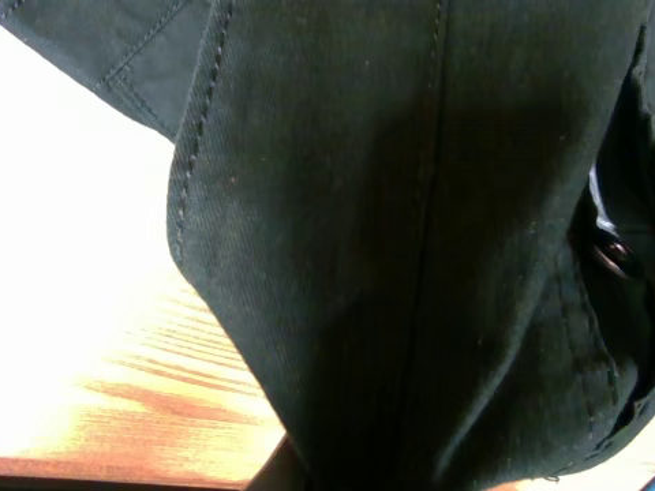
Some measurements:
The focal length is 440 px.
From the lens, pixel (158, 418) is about 31.0 centimeters away.
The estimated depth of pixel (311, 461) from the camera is 6.3 centimeters.
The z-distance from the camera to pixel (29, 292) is 24.2 centimeters.
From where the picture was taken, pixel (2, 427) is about 29.0 centimeters away.
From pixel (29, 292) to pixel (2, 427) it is 11.2 centimeters.
